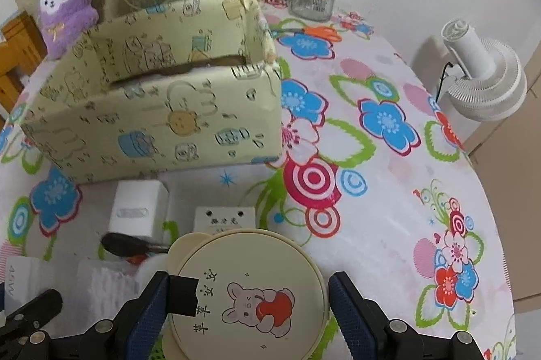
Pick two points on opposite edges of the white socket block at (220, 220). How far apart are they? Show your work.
Physical span ≈ 4.4 cm
Opposite edges: (194, 220), (256, 220)
Span in pixels = 256 - 194 = 62 px
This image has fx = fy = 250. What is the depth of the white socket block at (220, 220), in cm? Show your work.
Depth = focal length * physical span / span in pixels = 250 * 4.4 / 62 = 17.7 cm
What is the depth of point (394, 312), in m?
0.166
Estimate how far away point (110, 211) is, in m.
0.199
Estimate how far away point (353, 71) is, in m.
0.280
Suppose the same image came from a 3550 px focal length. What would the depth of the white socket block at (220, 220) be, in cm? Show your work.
Depth = focal length * physical span / span in pixels = 3550 * 4.4 / 62 = 251.9 cm
